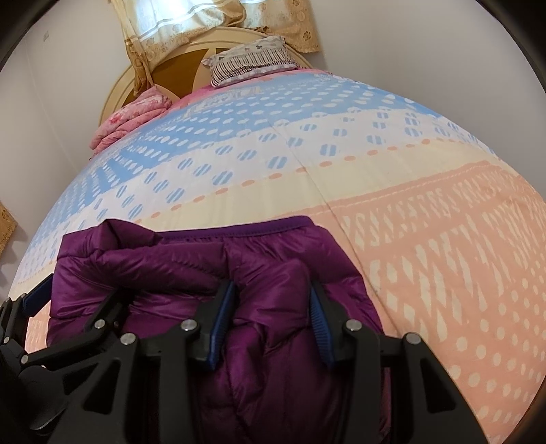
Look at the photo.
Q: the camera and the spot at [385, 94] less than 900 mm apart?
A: Yes
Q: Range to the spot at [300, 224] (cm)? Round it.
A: Depth: 13 cm.
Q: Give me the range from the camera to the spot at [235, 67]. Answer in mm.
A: Around 1003 mm.
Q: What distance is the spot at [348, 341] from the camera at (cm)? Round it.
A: About 7 cm.
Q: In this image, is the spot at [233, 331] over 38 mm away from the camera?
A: Yes
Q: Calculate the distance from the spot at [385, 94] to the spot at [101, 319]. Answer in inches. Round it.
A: Around 27 in.
